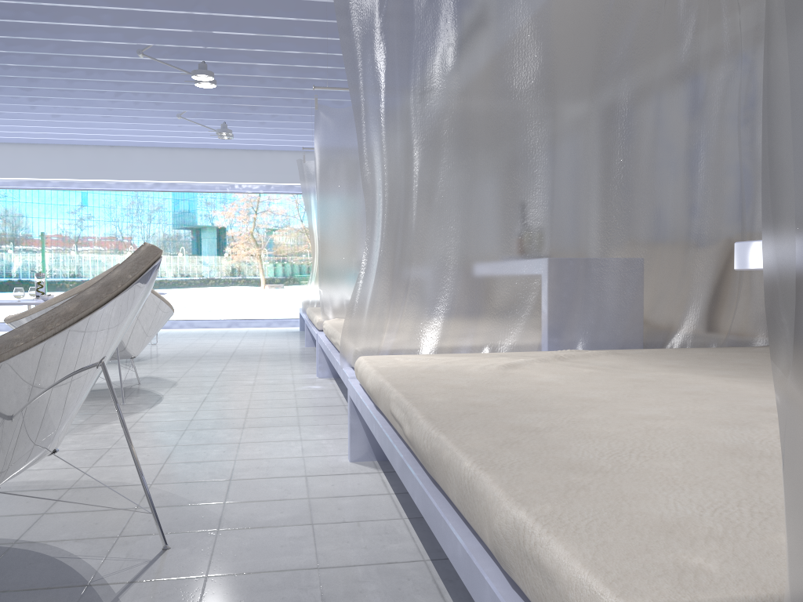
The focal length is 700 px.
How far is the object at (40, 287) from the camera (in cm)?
467.2
